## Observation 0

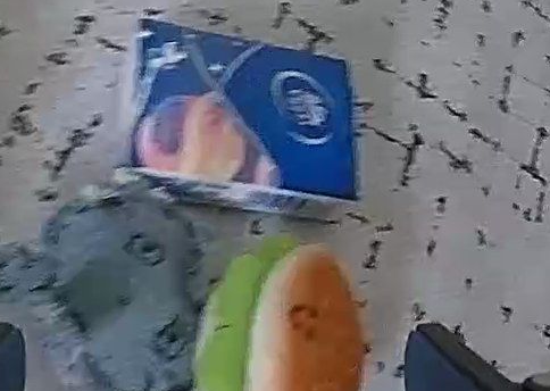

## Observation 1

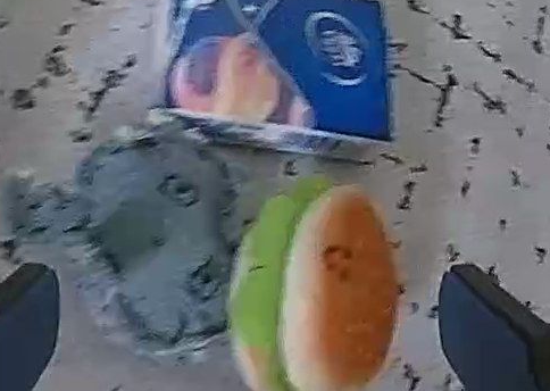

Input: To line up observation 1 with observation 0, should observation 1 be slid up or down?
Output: down
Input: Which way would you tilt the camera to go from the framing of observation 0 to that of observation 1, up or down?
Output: down
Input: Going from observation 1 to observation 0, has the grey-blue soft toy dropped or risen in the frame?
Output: dropped
